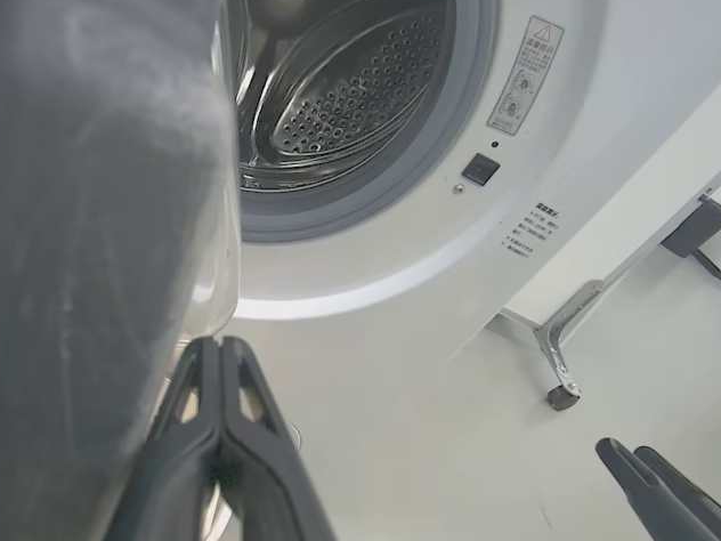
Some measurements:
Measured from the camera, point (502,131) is 0.487 m away.
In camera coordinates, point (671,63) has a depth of 0.455 m.
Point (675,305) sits 2.600 m from the camera.
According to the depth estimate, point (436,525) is 0.881 m from the camera.
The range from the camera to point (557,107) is 0.474 m.
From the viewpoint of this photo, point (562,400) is 1.371 m away.
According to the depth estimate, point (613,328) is 2.001 m from the camera.
